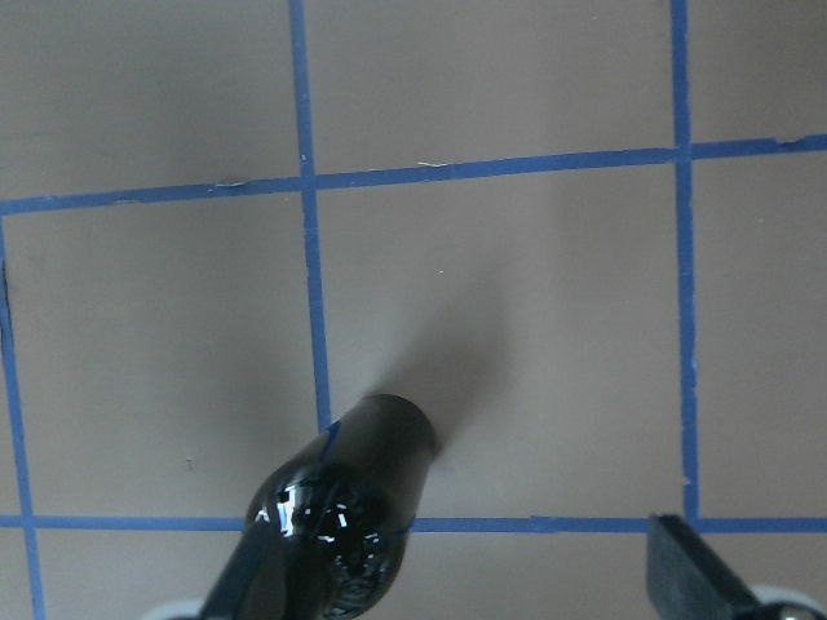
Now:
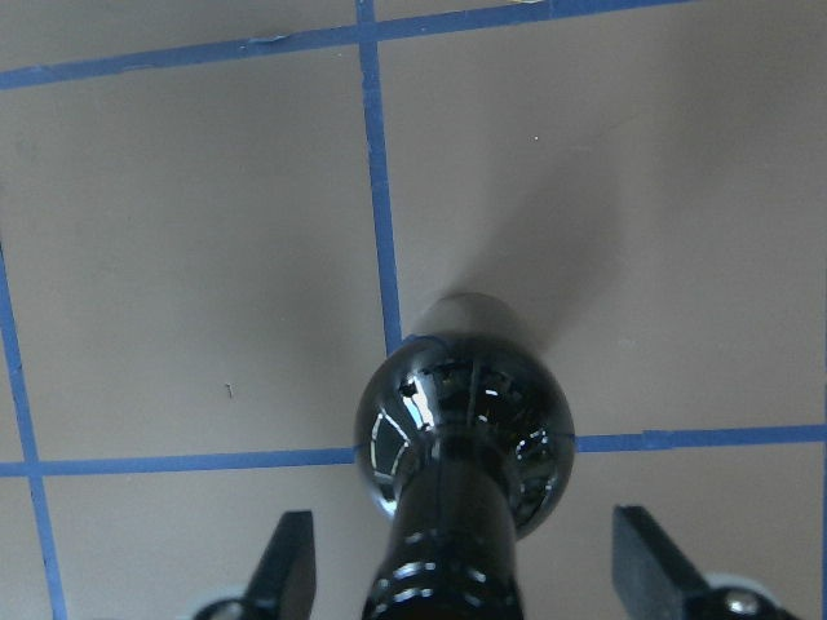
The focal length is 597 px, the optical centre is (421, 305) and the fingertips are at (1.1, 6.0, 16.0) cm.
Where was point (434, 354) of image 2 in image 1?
[311, 470]
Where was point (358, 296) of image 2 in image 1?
[296, 392]
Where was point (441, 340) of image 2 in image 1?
[323, 457]
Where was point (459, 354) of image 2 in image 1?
[324, 475]
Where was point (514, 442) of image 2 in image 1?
[343, 550]
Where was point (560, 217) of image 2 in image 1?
[460, 335]
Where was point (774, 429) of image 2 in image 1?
[641, 520]
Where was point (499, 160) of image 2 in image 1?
[411, 288]
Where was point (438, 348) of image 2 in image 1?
[316, 465]
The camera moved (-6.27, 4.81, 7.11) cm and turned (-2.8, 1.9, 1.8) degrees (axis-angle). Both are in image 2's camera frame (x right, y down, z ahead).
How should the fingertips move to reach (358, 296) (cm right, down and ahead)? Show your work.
Same point in image 1: (296, 392)
Lens distortion: small
Without the rotation = (296, 392) rotated by (2.8, -1.9, -1.8) degrees = (278, 367)
Shift in x = 278 - 358 = -80 px
Pixels from centre = 278 - 421 = -143 px
Depth = (focal length · move right - pixels from centre · move ahead) / shift = (597 · (-6.27) - (-143) · 7.11) / (-80) = (-3743.19 - (-1016.73)) / (-80) = -2726.46 / (-80) = 34.1 cm
Right of the camera = (x - centre x) · depth / focal length = (358 - 421) · 34.1 / 597 = -3.6 cm
Down from the camera = (y - centre y) · depth / focal length = (296 - 305) · 34.1 / 597 = -0.5 cm
Offset = (right, down, depth) - fingertips = (-3.6, -0.5, 34.1) - (1.1, 6.0, 16.0) = (-4.7, -6.5, 18.1) cm
Between the fingers? no
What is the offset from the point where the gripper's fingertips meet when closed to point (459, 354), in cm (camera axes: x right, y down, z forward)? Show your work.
Same point in image 1: (324, 475)
Lens distortion: small
Without the rotation = (324, 475) rotated by (2.8, -1.9, -1.8) degrees = (310, 448)
Shift in x = 310 - 459 = -149 px
Pixels from centre = 310 - 421 = -111 px
Depth = (focal length · move right - pixels from centre · move ahead) / shift = (597 · (-6.27) - (-111) · 7.11) / (-149) = (-3743.19 - (-789.21)) / (-149) = -2953.98 / (-149) = 19.8 cm
Right of the camera = (x - centre x) · depth / focal length = (459 - 421) · 19.8 / 597 = 1.3 cm
Down from the camera = (y - centre y) · depth / focal length = (354 - 305) · 19.8 / 597 = 1.6 cm
Offset = (right, down, depth) - fingertips = (1.3, 1.6, 19.8) - (1.1, 6.0, 16.0) = (0.2, -4.4, 3.8) cm
Between the fingers? no
